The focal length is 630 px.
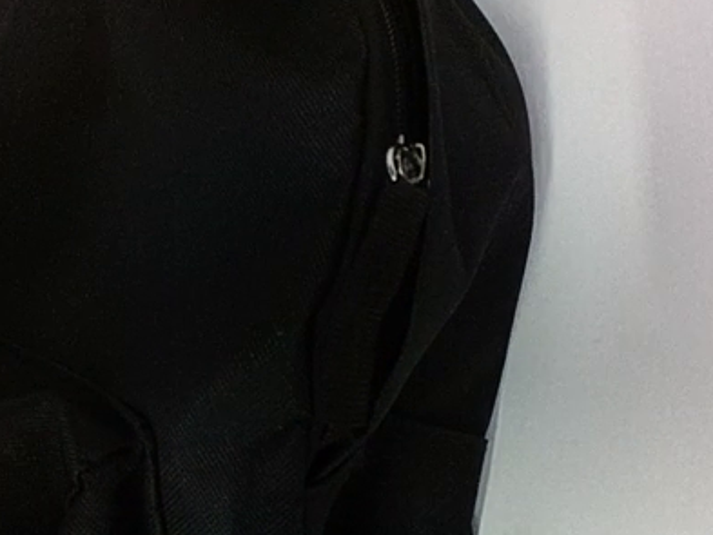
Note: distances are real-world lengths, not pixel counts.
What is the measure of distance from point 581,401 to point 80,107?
0.606ft

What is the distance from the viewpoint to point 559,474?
0.642ft

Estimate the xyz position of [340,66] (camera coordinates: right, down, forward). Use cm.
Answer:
(-0.4, -4.8, 14.3)

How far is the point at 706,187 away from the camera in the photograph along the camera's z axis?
0.618 feet

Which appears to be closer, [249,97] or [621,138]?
[249,97]

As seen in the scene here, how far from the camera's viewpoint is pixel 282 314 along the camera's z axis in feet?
0.451

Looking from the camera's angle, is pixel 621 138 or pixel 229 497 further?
pixel 621 138

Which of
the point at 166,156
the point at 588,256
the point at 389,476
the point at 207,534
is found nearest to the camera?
the point at 207,534

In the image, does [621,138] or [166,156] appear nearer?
[166,156]

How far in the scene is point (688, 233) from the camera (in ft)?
0.621

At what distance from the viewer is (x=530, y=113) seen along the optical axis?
0.750 feet

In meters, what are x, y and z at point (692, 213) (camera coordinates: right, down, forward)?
(0.112, -0.020, 0.190)

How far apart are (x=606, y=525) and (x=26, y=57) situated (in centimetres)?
25.1

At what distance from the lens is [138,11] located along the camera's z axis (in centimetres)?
16.8

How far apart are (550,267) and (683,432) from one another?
0.073 meters

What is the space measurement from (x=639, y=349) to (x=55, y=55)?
0.214 m

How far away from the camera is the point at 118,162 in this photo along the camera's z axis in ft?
0.529

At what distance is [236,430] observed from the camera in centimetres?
13.6

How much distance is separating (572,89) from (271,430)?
0.168 metres

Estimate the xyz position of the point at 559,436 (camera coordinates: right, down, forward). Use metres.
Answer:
(0.069, 0.056, 0.198)

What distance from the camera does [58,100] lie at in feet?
0.575

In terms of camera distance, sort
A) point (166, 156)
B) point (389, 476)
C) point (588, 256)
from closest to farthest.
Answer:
point (166, 156) < point (389, 476) < point (588, 256)
